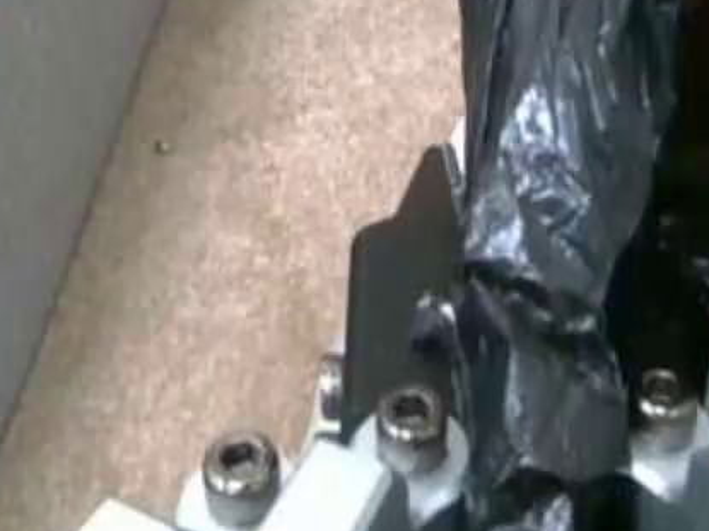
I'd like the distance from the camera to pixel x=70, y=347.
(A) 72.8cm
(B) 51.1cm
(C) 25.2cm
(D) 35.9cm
(B)
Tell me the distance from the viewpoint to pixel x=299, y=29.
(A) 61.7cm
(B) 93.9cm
(A)
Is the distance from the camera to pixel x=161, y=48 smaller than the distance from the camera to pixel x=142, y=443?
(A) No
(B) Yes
(A)
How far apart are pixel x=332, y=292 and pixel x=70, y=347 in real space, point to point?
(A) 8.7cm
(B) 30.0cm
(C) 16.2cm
(C)
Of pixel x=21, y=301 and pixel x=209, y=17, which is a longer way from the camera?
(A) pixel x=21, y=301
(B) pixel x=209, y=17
(B)
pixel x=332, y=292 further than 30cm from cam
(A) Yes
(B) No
(A)
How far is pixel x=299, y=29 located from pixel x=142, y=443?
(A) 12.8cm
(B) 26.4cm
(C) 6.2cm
(B)
